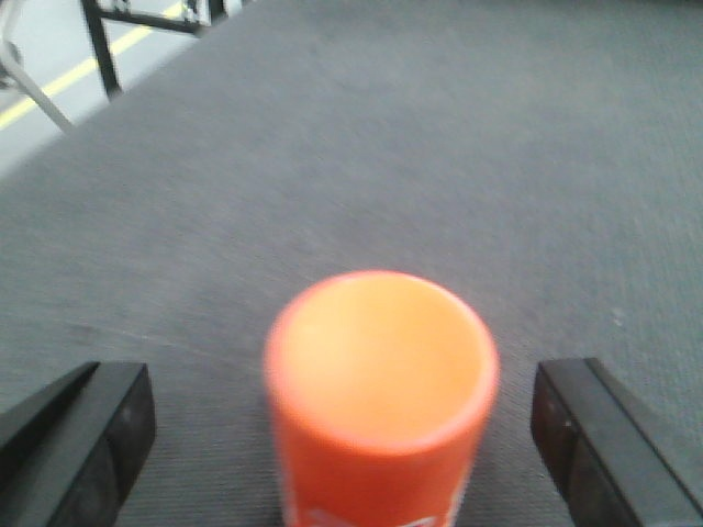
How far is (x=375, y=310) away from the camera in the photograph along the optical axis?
0.372 ft

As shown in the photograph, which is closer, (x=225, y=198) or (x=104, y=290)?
(x=104, y=290)

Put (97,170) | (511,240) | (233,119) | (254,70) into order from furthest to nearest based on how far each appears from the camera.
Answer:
(254,70) > (233,119) > (97,170) > (511,240)

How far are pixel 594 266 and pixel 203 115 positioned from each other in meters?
0.223

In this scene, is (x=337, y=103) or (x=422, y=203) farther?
(x=337, y=103)

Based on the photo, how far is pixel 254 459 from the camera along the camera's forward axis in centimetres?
15.9

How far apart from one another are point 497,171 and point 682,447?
0.707 feet

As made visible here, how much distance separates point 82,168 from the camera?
0.911 ft

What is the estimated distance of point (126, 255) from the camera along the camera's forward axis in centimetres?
23.0

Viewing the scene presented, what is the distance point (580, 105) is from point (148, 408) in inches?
12.53

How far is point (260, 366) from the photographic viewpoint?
18.7 centimetres

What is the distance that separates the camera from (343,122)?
31.7 centimetres

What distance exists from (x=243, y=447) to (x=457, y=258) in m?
0.119

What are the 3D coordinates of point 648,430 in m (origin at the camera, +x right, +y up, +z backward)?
(0.047, -0.029, -0.083)

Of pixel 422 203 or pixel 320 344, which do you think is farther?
pixel 422 203

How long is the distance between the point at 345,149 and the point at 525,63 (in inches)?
6.73

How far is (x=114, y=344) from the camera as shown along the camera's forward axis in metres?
0.195

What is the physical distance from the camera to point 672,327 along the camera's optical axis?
0.210 m

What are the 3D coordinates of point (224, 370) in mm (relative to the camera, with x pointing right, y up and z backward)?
(-39, -44, -185)

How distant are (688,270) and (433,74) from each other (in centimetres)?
20.1

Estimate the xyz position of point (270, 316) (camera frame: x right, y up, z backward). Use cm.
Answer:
(-2.7, -2.9, -20.6)

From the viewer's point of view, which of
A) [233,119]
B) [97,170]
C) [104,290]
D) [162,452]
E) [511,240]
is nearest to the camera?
[162,452]

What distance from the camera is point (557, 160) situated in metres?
0.292
